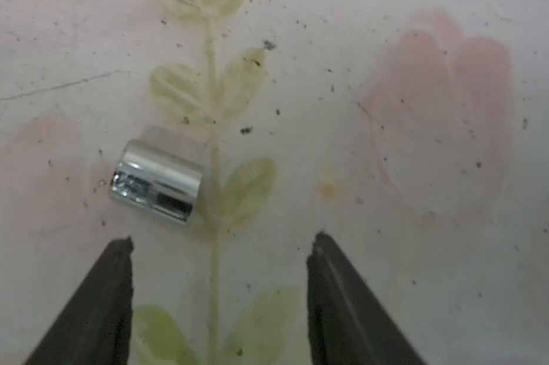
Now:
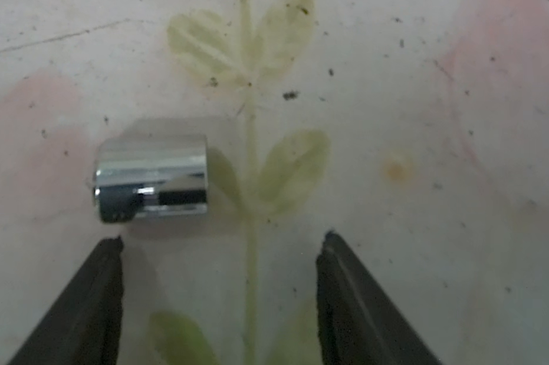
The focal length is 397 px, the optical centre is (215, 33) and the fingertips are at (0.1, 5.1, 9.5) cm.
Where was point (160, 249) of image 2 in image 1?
[143, 255]
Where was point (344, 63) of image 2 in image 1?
[288, 105]
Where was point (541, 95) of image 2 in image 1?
[438, 129]
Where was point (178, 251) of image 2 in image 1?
[158, 255]
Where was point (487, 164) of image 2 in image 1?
[398, 183]
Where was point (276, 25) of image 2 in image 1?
[236, 75]
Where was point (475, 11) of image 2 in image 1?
[389, 63]
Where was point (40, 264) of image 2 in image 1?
[46, 269]
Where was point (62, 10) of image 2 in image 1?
[65, 63]
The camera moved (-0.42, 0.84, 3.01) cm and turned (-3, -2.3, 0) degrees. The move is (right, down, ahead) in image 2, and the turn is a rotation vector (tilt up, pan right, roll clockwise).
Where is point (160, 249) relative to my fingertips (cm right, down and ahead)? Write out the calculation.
Same point in image 1: (143, 255)
Lens distortion: small, but non-square pixels can throw off triangulation
Depth ≈ 10.0 cm
Right of the camera ≈ -1.4 cm
Down from the camera ≈ 5.1 cm
Offset = (right, down, depth) - fingertips = (-1.4, 5.1, 10.0) - (0.1, 5.1, 9.5) = (-1.5, 0.0, 0.5) cm
Between the fingers? yes
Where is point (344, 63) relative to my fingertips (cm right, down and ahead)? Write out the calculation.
Same point in image 1: (288, 105)
Lens distortion: small
Corrected for the turn = (288, 105) rotated by (3, 2.3, 0) degrees = (304, 84)
Shift in x = 304 - 344 = -40 px
Pixels from centre = 304 - 215 = 89 px
Depth = (focal length · move right - pixels from centre · move ahead) / shift = (397 · (-0.42) - 89 · 3.01) / (-40) = (-166.74 - 267.89) / (-40) = -434.63 / (-40) = 10.9 cm
Right of the camera = (x - centre x) · depth / focal length = (344 - 215) · 10.9 / 397 = 3.5 cm
Down from the camera = (y - centre y) · depth / focal length = (63 - 33) · 10.9 / 397 = 0.8 cm
Offset = (right, down, depth) - fingertips = (3.5, 0.8, 10.9) - (0.1, 5.1, 9.5) = (3.4, -4.3, 1.4) cm
Between the fingers? no
